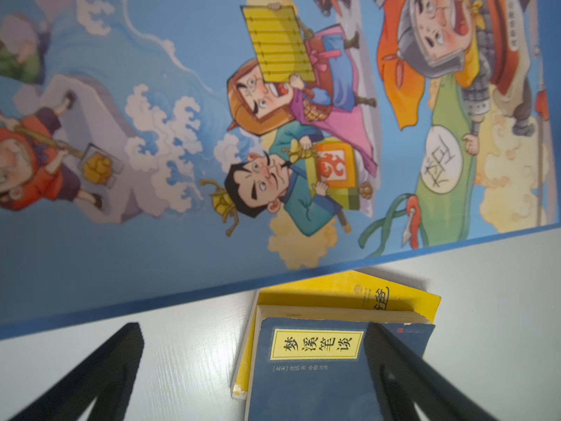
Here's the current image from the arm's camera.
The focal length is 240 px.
Input: The navy book at column 309, row 378 is the goal: which vertical direction on screen gets the yellow book at column 346, row 290 there?
Output: Down.
Input: With the gripper held still, would the yellow book at column 346, row 290 need to move right to line up with it?
Output: No.
Input: Is the navy book at column 309, row 378 to the right or left of the gripper in the image?
Output: Right.
